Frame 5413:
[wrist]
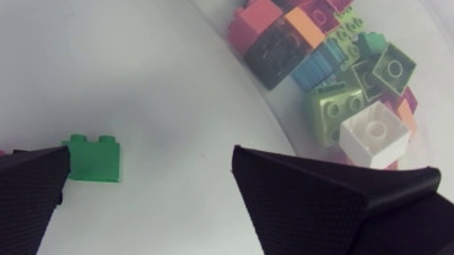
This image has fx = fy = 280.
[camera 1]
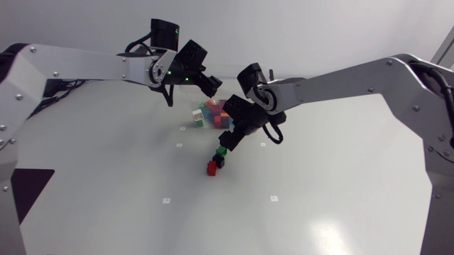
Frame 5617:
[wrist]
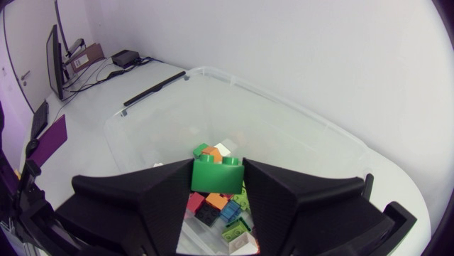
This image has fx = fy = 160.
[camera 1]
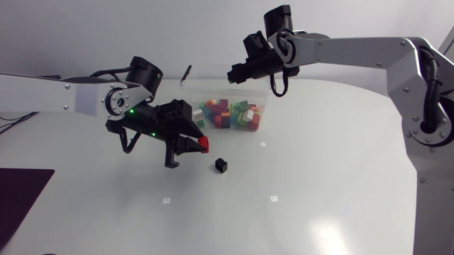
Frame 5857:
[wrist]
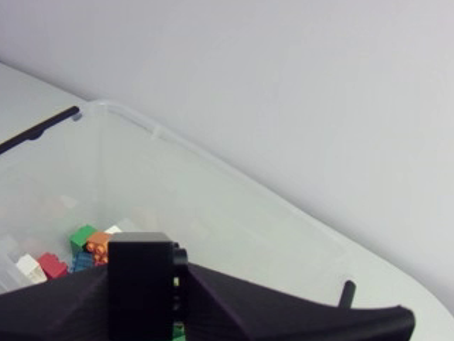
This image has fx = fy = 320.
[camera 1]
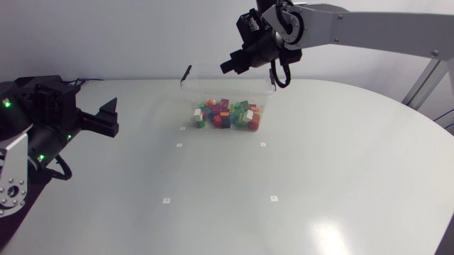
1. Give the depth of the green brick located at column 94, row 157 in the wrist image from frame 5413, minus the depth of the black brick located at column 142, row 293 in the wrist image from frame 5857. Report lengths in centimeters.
4.2 cm
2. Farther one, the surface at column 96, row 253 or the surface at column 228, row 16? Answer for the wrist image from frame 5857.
The surface at column 228, row 16
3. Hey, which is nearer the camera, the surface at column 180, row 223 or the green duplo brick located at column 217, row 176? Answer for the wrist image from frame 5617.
The surface at column 180, row 223
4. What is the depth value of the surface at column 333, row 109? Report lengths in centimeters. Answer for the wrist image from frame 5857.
46.0 cm
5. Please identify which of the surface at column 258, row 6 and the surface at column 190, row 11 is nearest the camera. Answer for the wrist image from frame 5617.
The surface at column 258, row 6
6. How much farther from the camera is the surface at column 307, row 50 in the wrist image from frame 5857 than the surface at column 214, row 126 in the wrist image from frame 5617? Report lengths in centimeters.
12.3 cm
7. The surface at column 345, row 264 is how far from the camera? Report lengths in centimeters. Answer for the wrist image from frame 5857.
24.2 cm
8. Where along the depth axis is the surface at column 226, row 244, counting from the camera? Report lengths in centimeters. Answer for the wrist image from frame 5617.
20.6 cm
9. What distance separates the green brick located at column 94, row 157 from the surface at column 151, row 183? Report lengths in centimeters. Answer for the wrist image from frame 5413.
4.5 cm
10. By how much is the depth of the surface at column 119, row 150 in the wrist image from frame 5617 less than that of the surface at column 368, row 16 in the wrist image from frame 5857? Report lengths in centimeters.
23.5 cm
